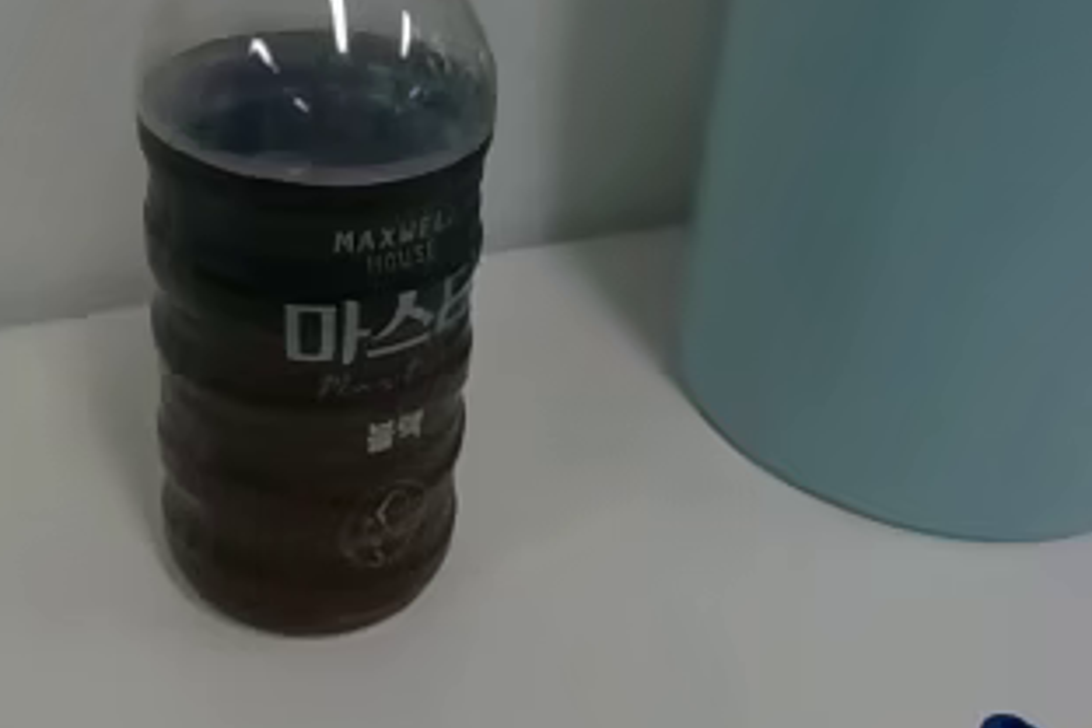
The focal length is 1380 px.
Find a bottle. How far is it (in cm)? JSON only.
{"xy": [320, 120], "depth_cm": 24.2}
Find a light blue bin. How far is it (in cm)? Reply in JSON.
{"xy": [1020, 75], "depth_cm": 28.5}
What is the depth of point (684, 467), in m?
0.377
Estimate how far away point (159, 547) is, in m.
0.336
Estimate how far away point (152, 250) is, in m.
0.272
